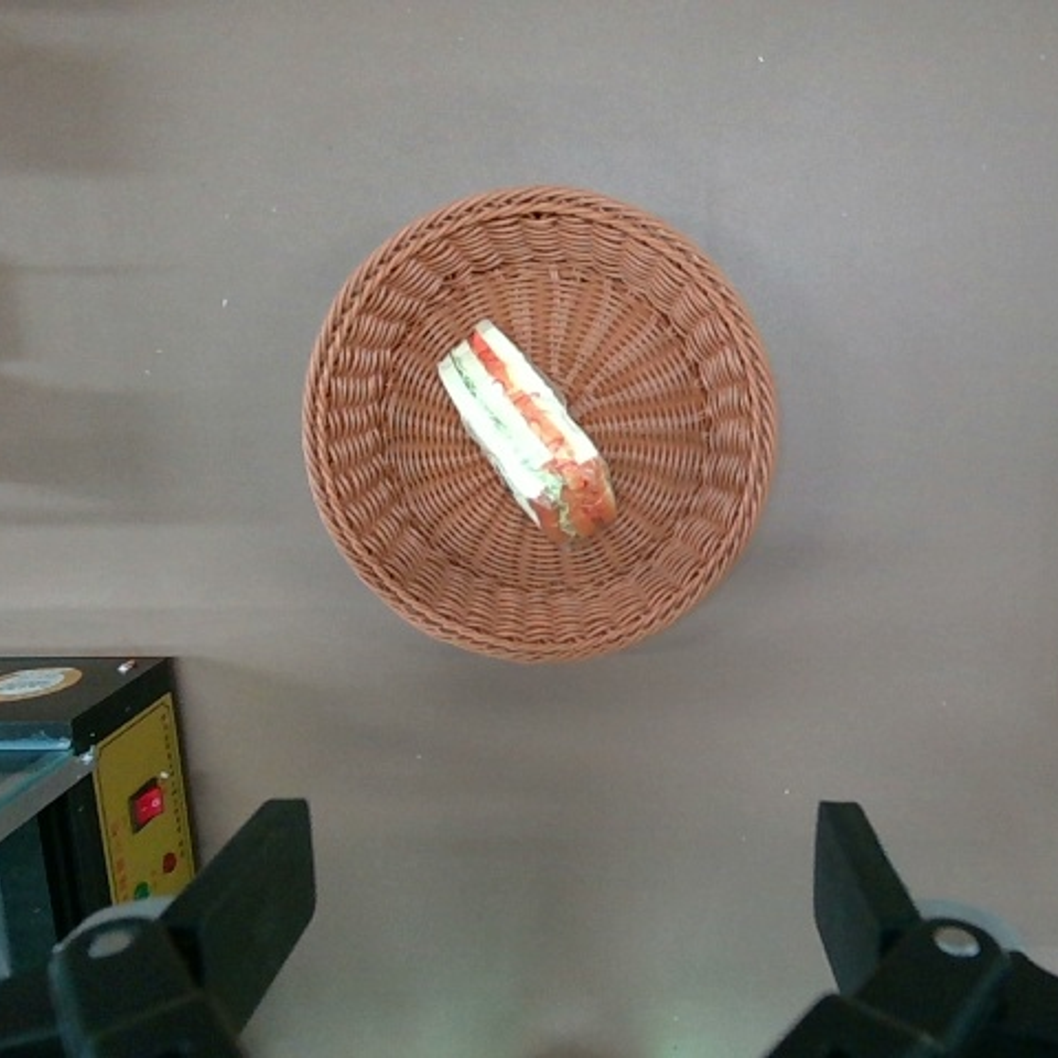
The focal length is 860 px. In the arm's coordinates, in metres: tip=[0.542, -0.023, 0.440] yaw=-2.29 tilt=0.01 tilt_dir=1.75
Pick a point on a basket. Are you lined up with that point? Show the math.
Basket: at (620, 309)
Where the gripper would land: (616, 510)
Error right in the picture ≈ 0.005 m
Error up in the picture ≈ 0.132 m
Picture right, in the arm's axes = (cos(yaw), sin(yaw)) = (cos(-2.29), sin(-2.29)) = (-0.659, -0.752)
Picture up, in the arm's axes = (-sin(yaw), cos(yaw)) = (0.752, -0.659)
Move = error right · picture right + error up · picture up = 0.005 · (-0.659, -0.752) + 0.132 · (0.752, -0.659) = (0.096, -0.091) m
Goal = tip + move = (0.542, -0.023) + (0.096, -0.091) = (0.638, -0.114) m
Length of the move = √(0.096² + (-0.091)²) = 0.132 m
Lined up (within 0.02 m)? 0.132 ≥ 0.02, so no
